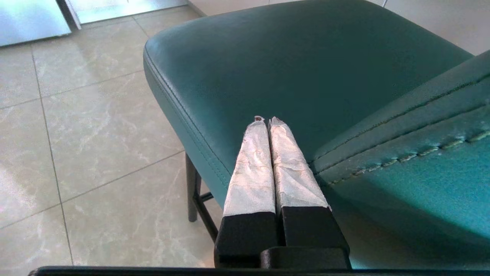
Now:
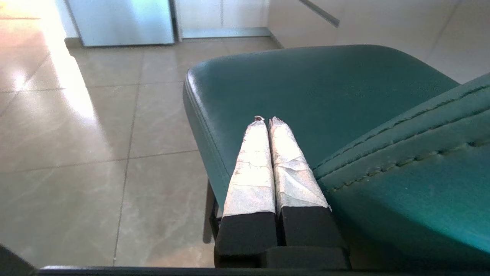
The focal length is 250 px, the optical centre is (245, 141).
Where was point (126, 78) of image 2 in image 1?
[19, 92]
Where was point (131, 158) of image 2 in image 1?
[66, 200]
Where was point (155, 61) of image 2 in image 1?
[54, 62]
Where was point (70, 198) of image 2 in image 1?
out of view
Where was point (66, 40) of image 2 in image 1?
out of view
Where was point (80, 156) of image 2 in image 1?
out of view
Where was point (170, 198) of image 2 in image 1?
[135, 236]
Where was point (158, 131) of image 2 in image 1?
[90, 155]
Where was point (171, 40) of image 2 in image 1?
[67, 29]
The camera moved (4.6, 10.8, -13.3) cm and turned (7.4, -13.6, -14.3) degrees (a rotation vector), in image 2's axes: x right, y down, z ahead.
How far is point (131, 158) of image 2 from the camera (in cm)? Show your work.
Same point in image 1: (66, 200)
Lens distortion: small
With the camera's turn undone = (66, 200) rotated by (-7.4, 13.6, 14.3) degrees = (129, 190)
Disparity in y = 190 - 158 = 32 px
Pixels from centre = 190 - 141 = 49 px
Depth = (focal length × move down - pixels from centre × move ahead) / disparity = (250 × 10.8 - 49 × (-13.3)) / 32 = (2700 - (-651.7)) / 32 = 3351.7 / 32 = 104.7 cm
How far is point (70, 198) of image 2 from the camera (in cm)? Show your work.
Same point in image 1: out of view, so can't triangulate
Estimated depth ≈ 87.6 cm
